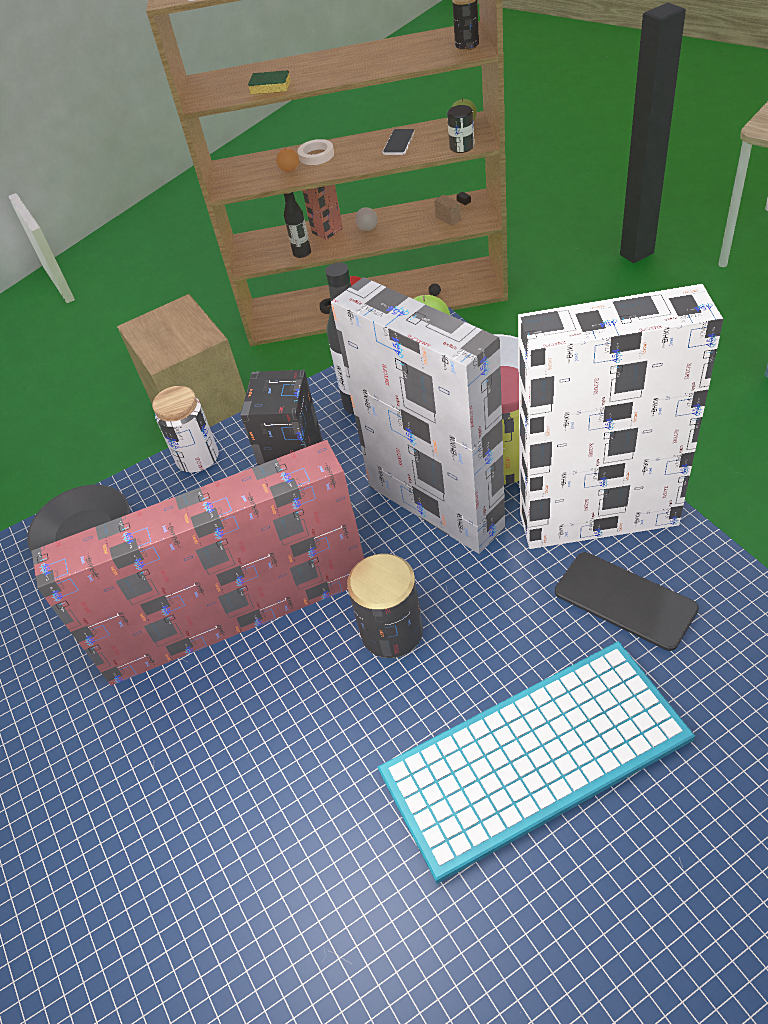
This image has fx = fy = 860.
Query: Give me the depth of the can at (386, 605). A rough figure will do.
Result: Approx. 0.91 m.
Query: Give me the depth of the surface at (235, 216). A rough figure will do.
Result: Approx. 3.49 m.
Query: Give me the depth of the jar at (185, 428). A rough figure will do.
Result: Approx. 1.16 m.
